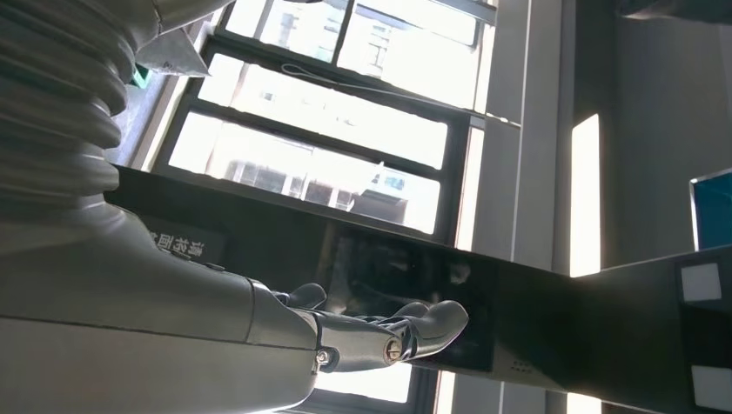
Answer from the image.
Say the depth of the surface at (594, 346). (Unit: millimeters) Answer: 457 millimeters
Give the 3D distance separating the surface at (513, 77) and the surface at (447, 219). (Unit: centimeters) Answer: 160.8 centimeters
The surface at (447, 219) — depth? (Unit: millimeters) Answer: 3130 millimeters
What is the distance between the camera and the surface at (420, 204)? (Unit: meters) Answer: 3.134 meters
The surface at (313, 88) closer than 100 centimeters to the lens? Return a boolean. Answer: false
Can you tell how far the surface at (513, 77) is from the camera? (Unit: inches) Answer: 141.5 inches
